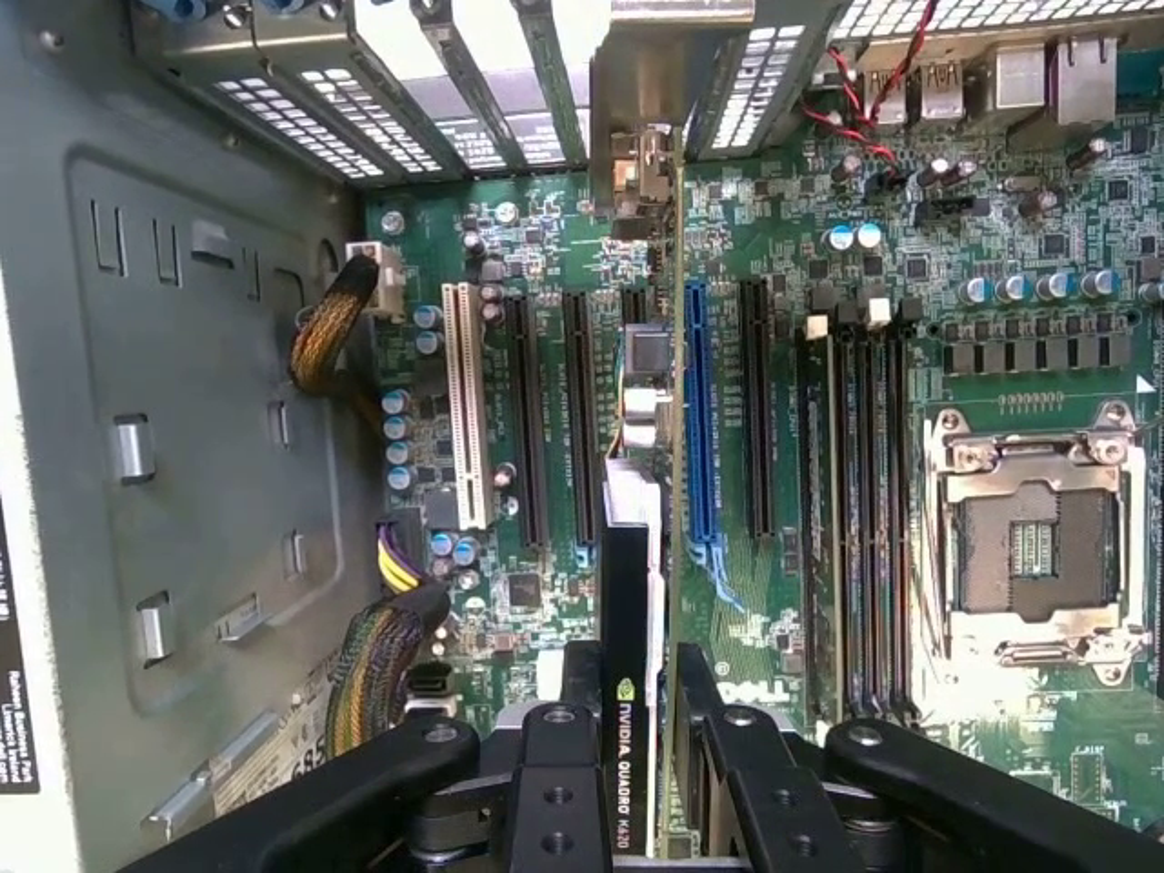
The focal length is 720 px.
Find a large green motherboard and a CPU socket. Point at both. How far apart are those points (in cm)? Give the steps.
Large green motherboard: at (879, 592), depth: about 25.7 cm
CPU socket: at (1037, 517), depth: about 25.0 cm
Offset in the image plane: about 6.0 cm
Depth offset = 25.7 - 25.0 = 0.7 cm
Distance = sqrt(offset in the image plane^2 + depth offset^2) = sqrt(6.0^2 + 0.7^2) = 6.0 cm
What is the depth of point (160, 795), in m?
0.149
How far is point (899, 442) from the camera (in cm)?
25.0
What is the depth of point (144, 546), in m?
0.148
